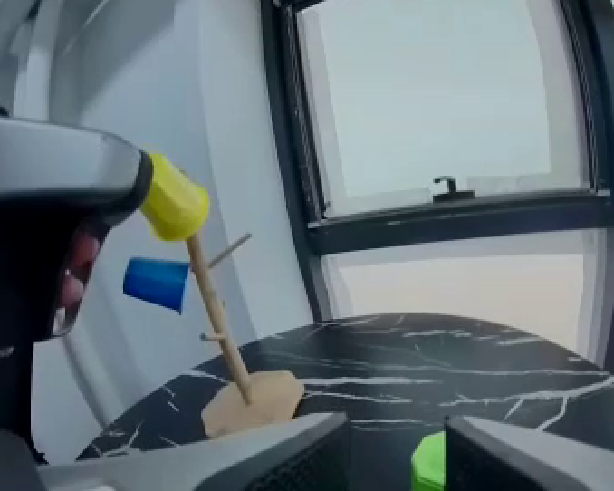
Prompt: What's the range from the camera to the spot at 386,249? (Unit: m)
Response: Around 0.80 m.

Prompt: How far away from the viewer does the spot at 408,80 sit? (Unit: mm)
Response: About 703 mm from the camera.

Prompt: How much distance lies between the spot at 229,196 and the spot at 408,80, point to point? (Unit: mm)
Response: 582 mm

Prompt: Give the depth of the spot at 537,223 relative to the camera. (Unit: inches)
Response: About 21 in.

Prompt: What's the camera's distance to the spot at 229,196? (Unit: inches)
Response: Approximately 25 in.

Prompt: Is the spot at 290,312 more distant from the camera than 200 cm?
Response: No.

